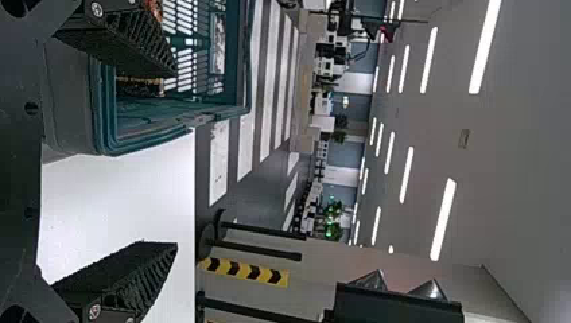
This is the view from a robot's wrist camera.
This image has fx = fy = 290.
Query: Checking: how far is point (533, 111) from point (462, 137) (feet)?
Result: approx. 4.4 feet
Query: What's the distance from my viewpoint to point (462, 137) (feet)?
Result: approx. 12.6 feet
Query: How far apart are point (175, 150) and point (284, 67) in real space, point to point (feet)?
Result: approx. 15.7 feet
Query: Point (345, 112) and point (533, 111): which is further from the camera?
Result: point (345, 112)
